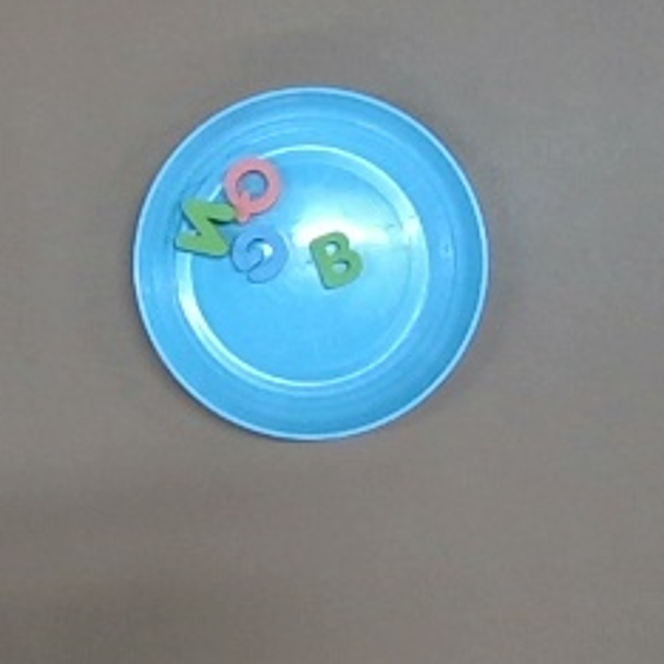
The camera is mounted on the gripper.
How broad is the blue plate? 198 mm.
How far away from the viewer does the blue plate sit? 633 mm.
